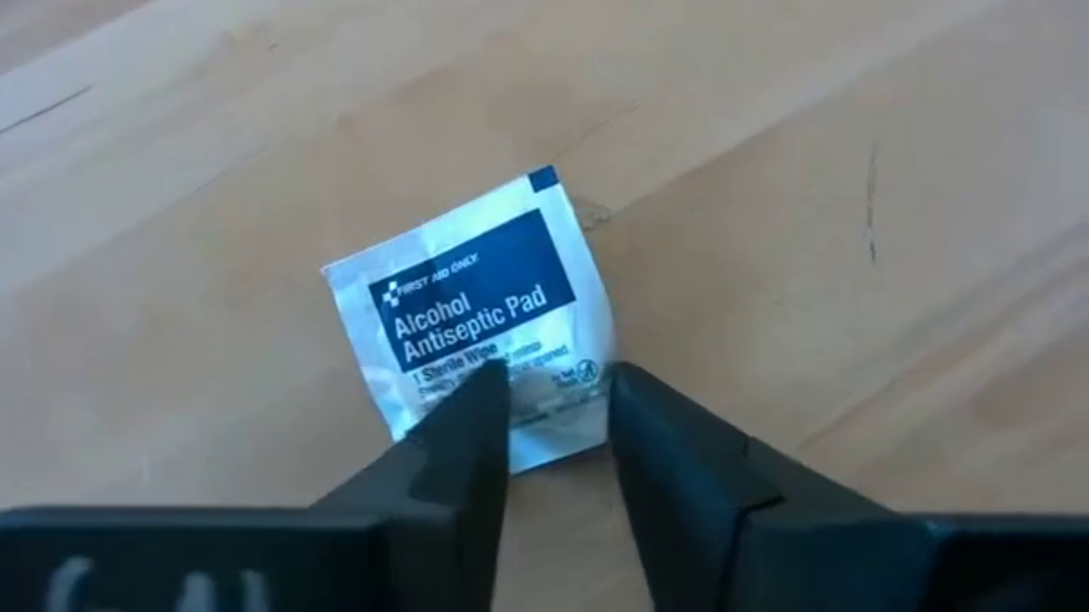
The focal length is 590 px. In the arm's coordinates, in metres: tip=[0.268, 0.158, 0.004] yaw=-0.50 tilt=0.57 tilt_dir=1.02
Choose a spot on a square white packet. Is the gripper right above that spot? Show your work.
Square white packet: pixel (474, 324)
Going straight down, the gripper lands at: (569, 395)
Offset right in the picture ~ -0.017 m
Offset up in the picture ~ 0.013 m
Picture right, in the arm's axes = (cos(yaw), sin(yaw)) = (cos(-0.50), sin(-0.50)) = (0.878, -0.479)
Picture up, in the arm's axes = (-sin(yaw), cos(yaw)) = (0.479, 0.878)
Move = offset right * picture right + offset up * picture up = -0.017 * (0.878, -0.479) + 0.013 * (0.479, 0.878) = (-0.009, 0.020) m
New position = tip + move = (0.268, 0.158) + (-0.009, 0.020) = (0.259, 0.178) m
Distance to move = sqrt((-0.009)**2 + 0.020**2) = 0.022 m
Lined up (within 0.02 m)? 0.022 >= 0.02, so no
